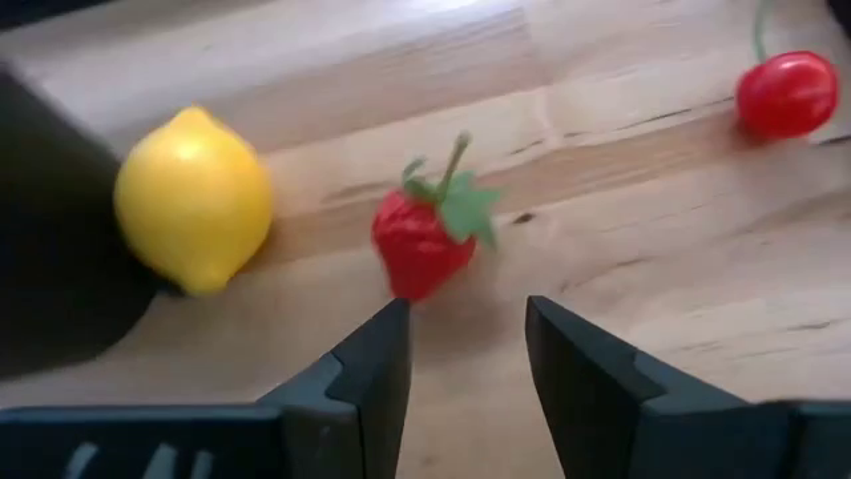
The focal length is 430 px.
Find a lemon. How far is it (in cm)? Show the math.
Position in the image: (193, 197)
Endpoints: (133, 147), (253, 254)
Apparent span = √((253 - 133)² + (254 - 147)²) = 161 px
Actual span ≈ 4.8 cm
Depth = focal length · actual span / apparent span = 430 · 4.8 / 161 = 12.8 cm
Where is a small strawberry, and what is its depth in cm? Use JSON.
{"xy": [424, 240], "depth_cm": 12.5}
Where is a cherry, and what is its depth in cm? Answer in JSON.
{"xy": [787, 91], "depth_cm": 12.8}
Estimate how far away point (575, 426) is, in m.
0.078
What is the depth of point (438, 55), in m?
0.169
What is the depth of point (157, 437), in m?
0.035
